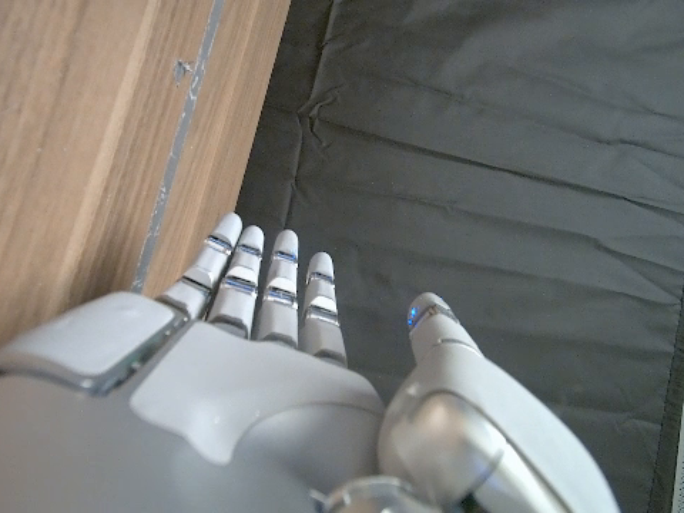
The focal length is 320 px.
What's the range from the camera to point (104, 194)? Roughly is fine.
16 cm
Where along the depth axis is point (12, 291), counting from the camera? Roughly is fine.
12 cm
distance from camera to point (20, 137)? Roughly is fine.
11 cm
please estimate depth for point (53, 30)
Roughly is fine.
11 cm
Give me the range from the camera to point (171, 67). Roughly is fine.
21 cm
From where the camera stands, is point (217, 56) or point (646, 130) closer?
Point (217, 56)
